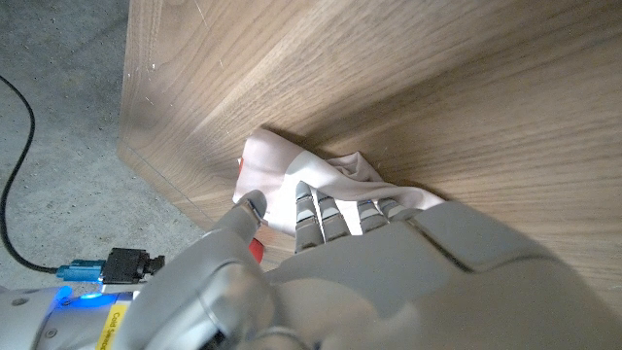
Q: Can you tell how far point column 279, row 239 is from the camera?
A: Roughly 0.461 m.
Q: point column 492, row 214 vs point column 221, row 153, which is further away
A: That would be point column 221, row 153.
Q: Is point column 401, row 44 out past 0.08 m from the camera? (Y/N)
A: Y
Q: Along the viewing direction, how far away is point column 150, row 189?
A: Around 0.809 m.
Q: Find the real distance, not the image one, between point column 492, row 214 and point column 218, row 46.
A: They're about 0.256 m apart.
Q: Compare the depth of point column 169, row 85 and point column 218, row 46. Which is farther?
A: Point column 169, row 85 is further.
